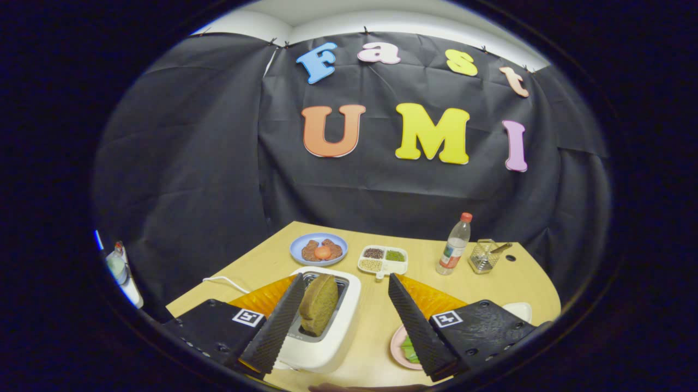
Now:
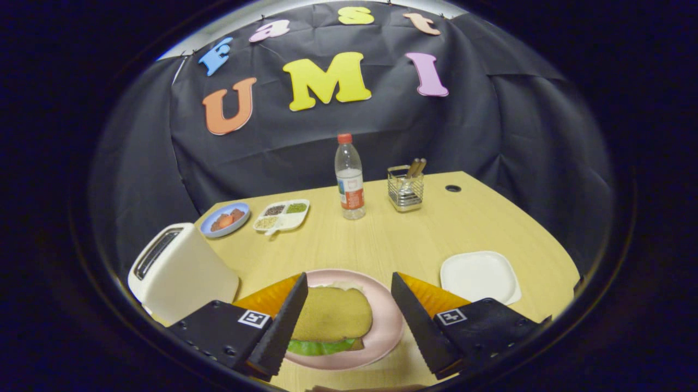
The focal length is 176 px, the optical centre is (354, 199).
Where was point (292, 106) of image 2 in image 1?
[398, 153]
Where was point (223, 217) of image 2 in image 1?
[315, 245]
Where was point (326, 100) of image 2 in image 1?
[430, 156]
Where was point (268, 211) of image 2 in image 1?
[367, 252]
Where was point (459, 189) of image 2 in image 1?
[514, 259]
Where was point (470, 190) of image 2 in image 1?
[522, 261]
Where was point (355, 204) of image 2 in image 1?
[453, 265]
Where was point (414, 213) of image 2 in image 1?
[485, 275]
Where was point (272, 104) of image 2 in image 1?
[378, 142]
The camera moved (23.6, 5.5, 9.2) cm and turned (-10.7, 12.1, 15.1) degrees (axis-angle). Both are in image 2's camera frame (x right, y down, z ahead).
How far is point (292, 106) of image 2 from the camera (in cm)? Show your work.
Match in image 1: (398, 153)
Lens distortion: too large to triangulate
Estimated depth ~ 62.4 cm
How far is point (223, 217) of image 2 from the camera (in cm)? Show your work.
Match in image 1: (315, 245)
Lens distortion: too large to triangulate
Estimated depth ~ 48.7 cm
